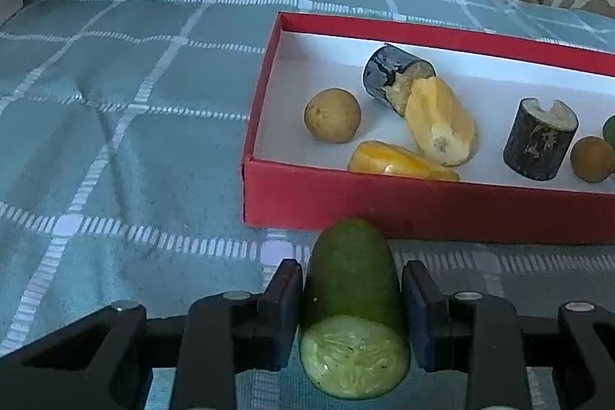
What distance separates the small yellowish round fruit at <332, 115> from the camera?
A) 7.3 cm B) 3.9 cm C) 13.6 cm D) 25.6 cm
D) 25.6 cm
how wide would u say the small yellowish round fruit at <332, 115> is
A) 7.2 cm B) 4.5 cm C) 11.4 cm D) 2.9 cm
D) 2.9 cm
